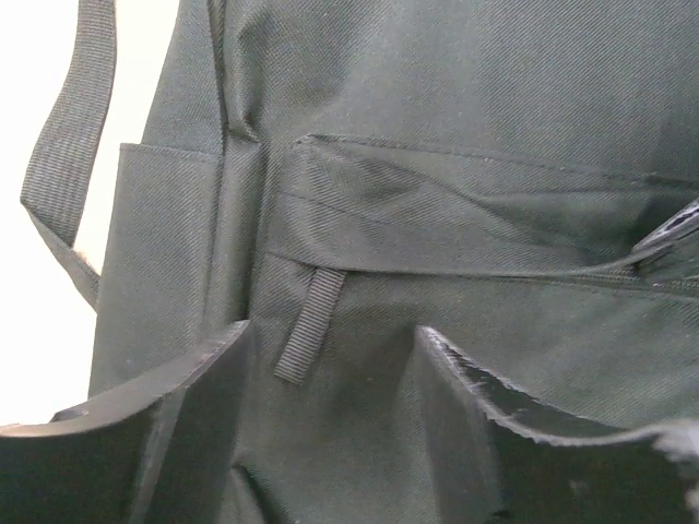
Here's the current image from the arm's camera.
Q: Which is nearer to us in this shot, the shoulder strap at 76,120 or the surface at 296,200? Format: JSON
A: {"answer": "surface at 296,200"}
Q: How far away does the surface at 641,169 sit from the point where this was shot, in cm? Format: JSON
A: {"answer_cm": 16.3}
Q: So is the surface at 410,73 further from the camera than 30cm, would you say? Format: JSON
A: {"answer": false}
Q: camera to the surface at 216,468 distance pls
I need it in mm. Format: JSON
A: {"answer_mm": 110}
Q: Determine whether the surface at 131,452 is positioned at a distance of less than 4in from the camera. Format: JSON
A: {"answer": true}
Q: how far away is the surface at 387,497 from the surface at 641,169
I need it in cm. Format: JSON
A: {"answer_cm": 16.5}
